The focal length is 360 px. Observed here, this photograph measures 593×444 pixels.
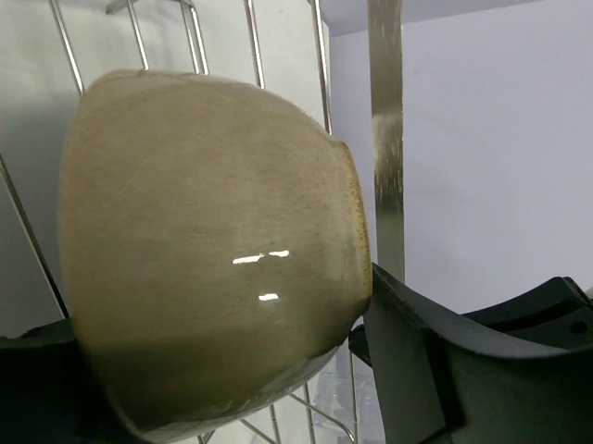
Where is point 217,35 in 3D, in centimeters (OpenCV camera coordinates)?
(-4.6, -11.1, 21.2)

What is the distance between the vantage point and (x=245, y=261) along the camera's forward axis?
7.0 centimetres

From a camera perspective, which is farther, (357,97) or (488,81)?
(357,97)

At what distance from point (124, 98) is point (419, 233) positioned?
0.47 m

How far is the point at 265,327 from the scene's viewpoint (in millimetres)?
73

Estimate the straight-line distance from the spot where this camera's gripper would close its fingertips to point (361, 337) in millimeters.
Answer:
86

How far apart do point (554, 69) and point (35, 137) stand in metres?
0.50

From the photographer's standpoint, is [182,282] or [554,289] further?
[554,289]

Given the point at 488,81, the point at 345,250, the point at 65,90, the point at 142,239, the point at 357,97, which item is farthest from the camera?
the point at 357,97

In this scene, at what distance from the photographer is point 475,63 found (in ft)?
1.44

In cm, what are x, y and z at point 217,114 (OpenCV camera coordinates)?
(-1.7, -2.4, 7.7)

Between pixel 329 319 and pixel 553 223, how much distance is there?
1.525 ft

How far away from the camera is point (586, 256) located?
0.43m

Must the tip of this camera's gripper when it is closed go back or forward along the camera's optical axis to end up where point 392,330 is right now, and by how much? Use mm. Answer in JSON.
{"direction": "back", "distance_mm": 47}

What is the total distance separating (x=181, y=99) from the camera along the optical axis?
7.6 cm

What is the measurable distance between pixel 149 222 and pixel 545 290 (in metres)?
0.21

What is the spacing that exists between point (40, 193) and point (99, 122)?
74 millimetres

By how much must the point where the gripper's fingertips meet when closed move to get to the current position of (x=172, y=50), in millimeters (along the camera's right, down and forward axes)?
(-54, -104, 28)

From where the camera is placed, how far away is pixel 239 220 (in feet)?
0.23

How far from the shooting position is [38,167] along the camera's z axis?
4.81 inches

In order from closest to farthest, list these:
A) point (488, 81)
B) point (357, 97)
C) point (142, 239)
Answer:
1. point (142, 239)
2. point (488, 81)
3. point (357, 97)

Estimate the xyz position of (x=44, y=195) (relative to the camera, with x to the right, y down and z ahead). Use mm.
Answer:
(-87, -10, 125)

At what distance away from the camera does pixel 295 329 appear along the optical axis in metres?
0.08

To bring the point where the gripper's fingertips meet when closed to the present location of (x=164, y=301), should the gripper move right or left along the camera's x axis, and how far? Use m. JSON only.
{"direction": "left", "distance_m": 0.018}

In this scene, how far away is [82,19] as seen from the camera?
0.442 feet

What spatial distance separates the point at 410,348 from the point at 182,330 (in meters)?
0.05
